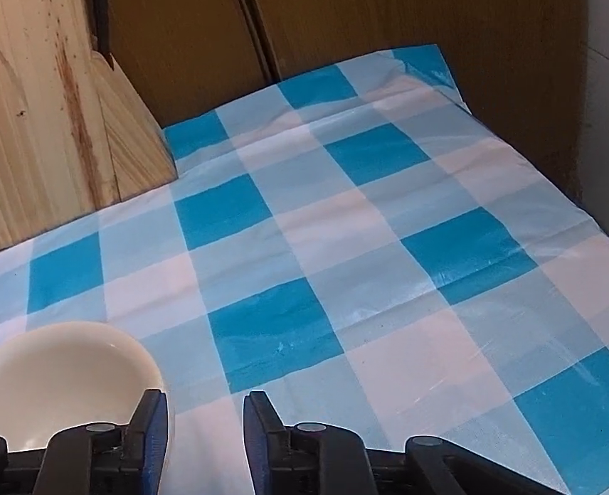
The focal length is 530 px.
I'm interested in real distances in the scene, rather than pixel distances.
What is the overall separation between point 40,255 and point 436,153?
0.918 feet

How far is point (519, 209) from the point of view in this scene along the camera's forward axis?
28.6 cm

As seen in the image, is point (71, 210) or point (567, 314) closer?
point (567, 314)

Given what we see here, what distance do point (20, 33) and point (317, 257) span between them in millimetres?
226

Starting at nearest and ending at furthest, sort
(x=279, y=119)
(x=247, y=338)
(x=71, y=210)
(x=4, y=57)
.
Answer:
(x=247, y=338) → (x=4, y=57) → (x=71, y=210) → (x=279, y=119)

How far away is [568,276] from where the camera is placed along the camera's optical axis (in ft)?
0.804

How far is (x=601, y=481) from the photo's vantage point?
6.66 inches

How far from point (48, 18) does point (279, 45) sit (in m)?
0.198

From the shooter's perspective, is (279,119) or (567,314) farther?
(279,119)

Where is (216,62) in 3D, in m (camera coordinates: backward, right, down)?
(-0.415, -0.068, -0.153)

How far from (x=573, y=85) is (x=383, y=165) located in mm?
375

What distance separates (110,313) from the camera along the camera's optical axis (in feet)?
0.935

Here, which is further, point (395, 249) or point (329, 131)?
point (329, 131)

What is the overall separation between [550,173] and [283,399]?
0.553m

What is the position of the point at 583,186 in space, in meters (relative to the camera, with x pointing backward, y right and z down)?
(-0.645, 0.381, -0.085)

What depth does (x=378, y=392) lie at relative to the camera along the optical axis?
22.0cm

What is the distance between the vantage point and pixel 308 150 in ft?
1.205

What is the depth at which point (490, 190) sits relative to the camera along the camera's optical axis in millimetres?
302

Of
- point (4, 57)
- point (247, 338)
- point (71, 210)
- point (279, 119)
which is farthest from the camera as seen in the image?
point (279, 119)

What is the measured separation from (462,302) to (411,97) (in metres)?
0.209

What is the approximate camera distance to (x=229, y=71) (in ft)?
1.392

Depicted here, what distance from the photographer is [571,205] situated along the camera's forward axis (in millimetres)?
280

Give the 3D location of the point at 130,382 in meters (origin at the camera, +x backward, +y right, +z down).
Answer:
(-0.172, -0.059, 0.047)
